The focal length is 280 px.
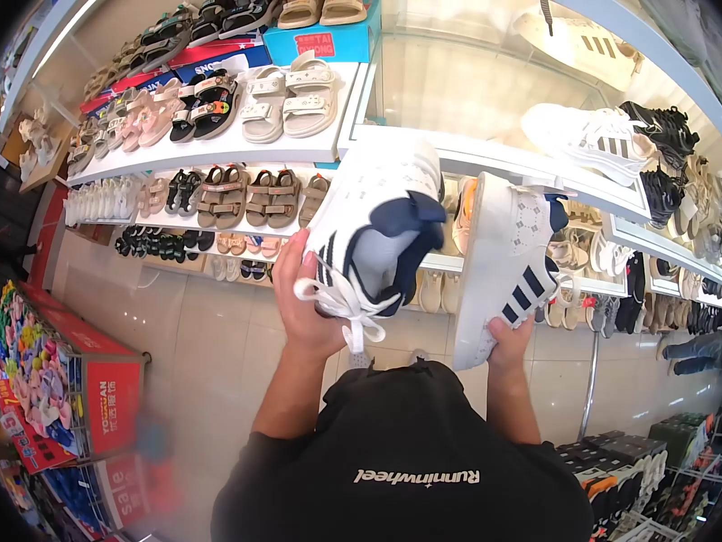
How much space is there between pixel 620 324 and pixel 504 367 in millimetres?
1649

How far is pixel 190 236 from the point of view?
1207 millimetres

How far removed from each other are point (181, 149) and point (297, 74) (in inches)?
10.54

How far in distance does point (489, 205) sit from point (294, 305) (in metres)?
0.219

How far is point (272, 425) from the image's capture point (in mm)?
360

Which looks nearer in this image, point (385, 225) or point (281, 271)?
point (385, 225)

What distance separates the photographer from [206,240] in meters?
1.254

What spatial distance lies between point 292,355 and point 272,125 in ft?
1.087

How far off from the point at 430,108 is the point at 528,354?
156.2 cm

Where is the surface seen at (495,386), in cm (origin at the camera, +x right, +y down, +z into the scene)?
(20.5, 17.9, 36.4)

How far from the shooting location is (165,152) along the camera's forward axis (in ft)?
1.390

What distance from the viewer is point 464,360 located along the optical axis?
0.336 metres

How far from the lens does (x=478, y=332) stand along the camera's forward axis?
0.313 metres

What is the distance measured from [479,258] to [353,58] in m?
0.441

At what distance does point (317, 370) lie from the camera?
354 mm

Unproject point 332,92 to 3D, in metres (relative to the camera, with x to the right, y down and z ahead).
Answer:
(-0.049, -0.288, 0.380)

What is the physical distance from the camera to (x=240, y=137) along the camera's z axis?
0.380 meters

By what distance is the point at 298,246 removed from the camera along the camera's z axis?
286 mm

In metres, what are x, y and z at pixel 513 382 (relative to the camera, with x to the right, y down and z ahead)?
(0.221, 0.164, 0.337)
